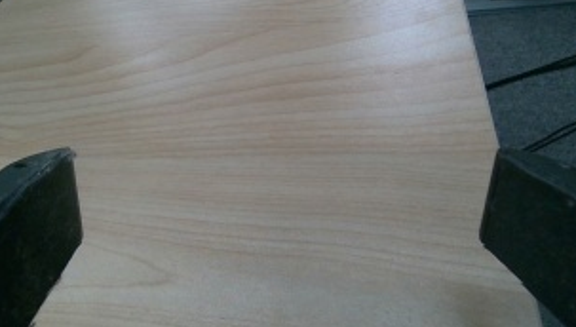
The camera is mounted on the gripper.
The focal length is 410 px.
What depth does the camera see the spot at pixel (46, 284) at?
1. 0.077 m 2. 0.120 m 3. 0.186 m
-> 1
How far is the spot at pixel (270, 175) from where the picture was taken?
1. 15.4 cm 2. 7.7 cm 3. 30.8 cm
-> 1
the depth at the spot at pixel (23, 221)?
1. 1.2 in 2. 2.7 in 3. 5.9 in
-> 2
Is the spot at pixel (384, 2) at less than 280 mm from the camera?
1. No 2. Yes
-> 2
